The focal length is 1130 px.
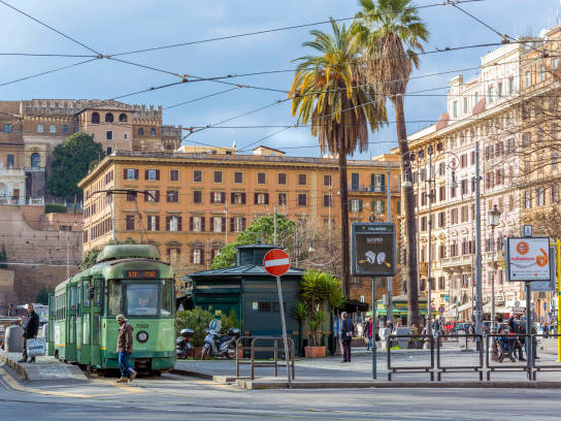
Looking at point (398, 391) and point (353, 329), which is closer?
point (398, 391)

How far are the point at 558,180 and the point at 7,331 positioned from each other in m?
23.9

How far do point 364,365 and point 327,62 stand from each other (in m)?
16.5

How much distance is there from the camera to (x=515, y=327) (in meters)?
35.7

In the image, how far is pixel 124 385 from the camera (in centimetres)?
2259

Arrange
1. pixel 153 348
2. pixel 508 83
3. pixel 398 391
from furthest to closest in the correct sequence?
pixel 508 83
pixel 153 348
pixel 398 391

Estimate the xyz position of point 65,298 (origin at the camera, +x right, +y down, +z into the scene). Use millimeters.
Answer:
(-6024, 2470, 31816)

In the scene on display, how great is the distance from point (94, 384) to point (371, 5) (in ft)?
84.4

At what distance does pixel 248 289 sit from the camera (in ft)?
119

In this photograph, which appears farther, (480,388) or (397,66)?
(397,66)

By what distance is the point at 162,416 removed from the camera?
586 inches

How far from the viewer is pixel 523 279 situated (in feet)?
85.0

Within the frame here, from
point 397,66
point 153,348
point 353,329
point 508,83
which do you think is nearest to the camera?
point 153,348

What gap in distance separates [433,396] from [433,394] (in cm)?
65

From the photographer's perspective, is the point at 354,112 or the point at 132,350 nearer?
the point at 132,350

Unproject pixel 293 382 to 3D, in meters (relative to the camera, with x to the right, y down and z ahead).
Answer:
(0.25, 3.36, 22.19)

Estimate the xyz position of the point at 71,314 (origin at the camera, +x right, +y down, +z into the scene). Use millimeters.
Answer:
(-5497, 2728, 29890)

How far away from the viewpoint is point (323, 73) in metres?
44.2

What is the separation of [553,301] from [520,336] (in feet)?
163

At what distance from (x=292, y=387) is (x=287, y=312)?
14.9 meters

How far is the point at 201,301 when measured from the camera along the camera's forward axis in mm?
37022

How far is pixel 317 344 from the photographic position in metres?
37.8

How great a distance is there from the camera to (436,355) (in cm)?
2355
